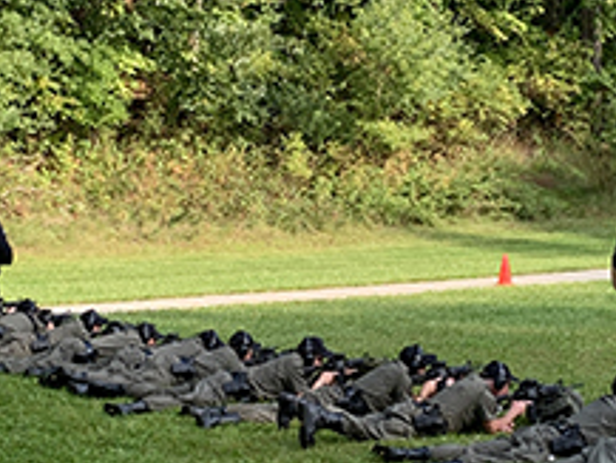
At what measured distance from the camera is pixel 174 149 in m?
33.8

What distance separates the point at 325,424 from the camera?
10.6 m

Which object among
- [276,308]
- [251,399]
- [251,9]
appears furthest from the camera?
[251,9]

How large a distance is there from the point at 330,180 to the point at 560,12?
1384 cm

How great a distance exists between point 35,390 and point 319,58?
79.3 ft

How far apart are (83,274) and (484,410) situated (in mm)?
15034

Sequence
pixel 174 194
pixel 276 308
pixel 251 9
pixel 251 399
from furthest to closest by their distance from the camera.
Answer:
pixel 251 9 → pixel 174 194 → pixel 276 308 → pixel 251 399

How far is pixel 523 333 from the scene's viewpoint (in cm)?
1636

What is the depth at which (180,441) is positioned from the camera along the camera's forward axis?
10545 millimetres

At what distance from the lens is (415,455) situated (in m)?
9.61

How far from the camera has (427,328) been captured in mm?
16811

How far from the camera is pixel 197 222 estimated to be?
1247 inches

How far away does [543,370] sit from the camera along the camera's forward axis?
13809 millimetres

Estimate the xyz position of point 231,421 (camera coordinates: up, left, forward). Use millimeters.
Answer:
(-1459, 588, 11159)

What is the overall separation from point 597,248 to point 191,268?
29.3 feet

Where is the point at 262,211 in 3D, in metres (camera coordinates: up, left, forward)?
(0.44, 1.01, 32.52)

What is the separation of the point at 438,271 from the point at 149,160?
10.2m

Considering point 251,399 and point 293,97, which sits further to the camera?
point 293,97

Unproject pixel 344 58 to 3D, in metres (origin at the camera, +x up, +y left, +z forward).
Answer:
(4.24, -0.90, 35.97)

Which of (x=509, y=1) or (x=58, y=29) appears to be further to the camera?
(x=509, y=1)

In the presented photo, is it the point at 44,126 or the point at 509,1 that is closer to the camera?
the point at 44,126

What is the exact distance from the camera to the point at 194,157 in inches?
1325

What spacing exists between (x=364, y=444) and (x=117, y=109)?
24.2m
